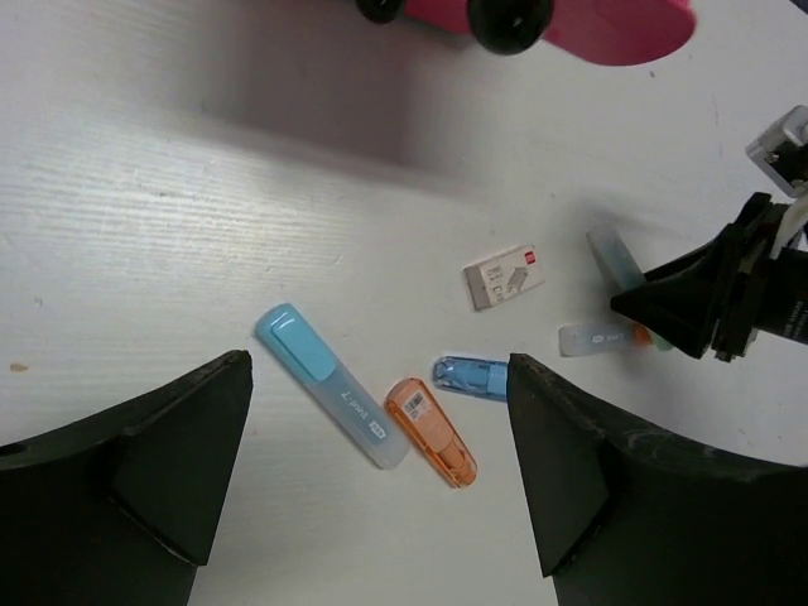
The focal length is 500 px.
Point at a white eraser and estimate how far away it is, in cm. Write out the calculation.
Pixel: (504, 274)
Edges: (496, 255), (511, 298)
Span in the image = √((511 - 496)² + (298 - 255)²) = 46 px
True span ≈ 3.1 cm
Depth = focal length × true span / span in the image = 500 × 3.1 / 46 = 33.7 cm
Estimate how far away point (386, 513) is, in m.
0.306
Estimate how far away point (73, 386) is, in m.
0.227
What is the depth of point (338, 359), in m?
0.283
